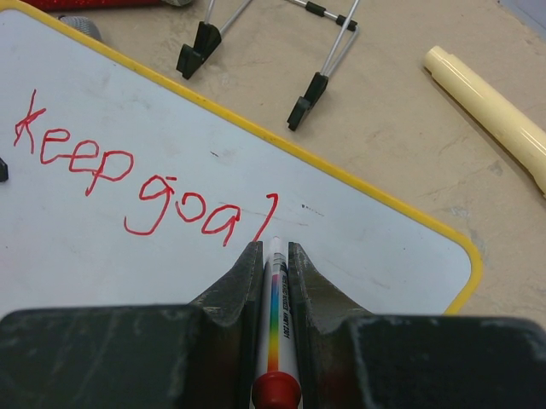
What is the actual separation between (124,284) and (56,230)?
0.07m

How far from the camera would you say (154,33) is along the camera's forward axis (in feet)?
1.41

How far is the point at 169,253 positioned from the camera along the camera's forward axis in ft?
0.76

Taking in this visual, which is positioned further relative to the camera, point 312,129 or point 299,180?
point 312,129

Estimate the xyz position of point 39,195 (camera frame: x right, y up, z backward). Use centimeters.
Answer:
(-17.4, 1.0, -24.1)

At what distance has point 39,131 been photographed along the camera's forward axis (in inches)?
9.00

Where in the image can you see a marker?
[275, 289]

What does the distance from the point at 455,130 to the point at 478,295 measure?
182 mm

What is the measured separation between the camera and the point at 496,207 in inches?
13.88

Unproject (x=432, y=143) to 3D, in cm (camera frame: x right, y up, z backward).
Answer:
(17.3, 7.5, -37.6)

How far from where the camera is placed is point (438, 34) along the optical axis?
1.380ft

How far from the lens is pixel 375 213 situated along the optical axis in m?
0.21

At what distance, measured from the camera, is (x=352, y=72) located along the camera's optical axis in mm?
406

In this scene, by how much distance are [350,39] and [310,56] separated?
2.15 inches

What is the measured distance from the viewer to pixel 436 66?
38.5 centimetres

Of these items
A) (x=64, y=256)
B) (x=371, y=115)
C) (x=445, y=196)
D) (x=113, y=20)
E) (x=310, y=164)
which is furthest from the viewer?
(x=113, y=20)

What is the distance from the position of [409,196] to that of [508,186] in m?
0.11

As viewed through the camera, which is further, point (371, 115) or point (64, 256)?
point (371, 115)
